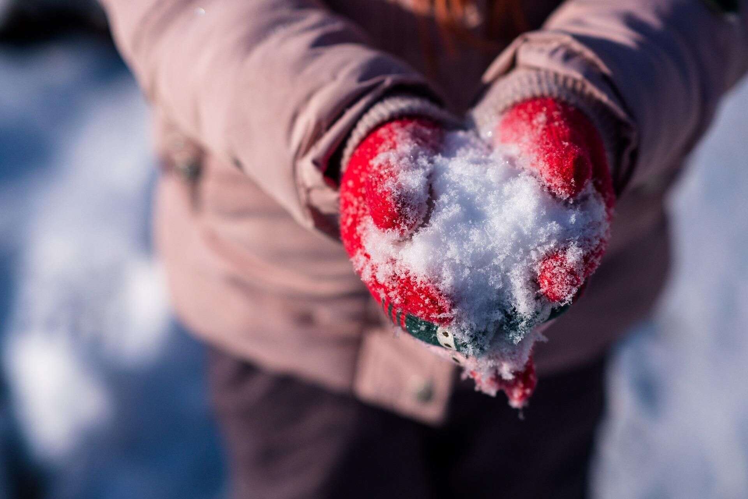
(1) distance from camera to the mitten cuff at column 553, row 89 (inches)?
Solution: 18.6 in.
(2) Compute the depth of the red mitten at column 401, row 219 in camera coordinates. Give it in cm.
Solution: 42.4 cm.
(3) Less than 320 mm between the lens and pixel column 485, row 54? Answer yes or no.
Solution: No.
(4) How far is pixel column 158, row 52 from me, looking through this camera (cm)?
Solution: 55.7 cm.
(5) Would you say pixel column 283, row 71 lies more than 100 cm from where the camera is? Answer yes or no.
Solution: No.
